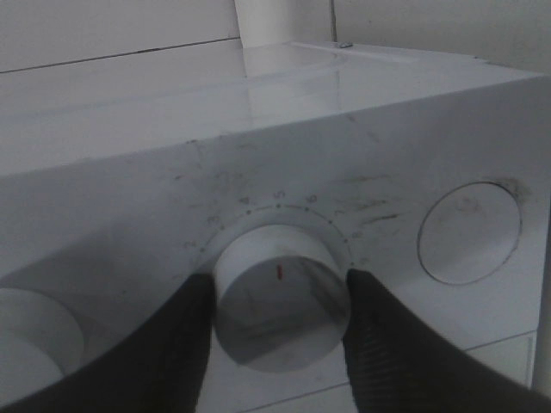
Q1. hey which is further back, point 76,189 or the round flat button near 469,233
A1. The round flat button near 469,233.

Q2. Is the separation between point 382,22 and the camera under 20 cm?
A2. No.

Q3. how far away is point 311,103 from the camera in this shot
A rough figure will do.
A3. Roughly 13 cm.

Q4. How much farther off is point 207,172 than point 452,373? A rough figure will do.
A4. Roughly 4 cm.

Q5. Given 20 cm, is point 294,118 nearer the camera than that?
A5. Yes.

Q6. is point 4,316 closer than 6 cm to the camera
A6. No.

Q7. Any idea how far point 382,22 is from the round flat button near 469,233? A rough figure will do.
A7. Roughly 18 cm.

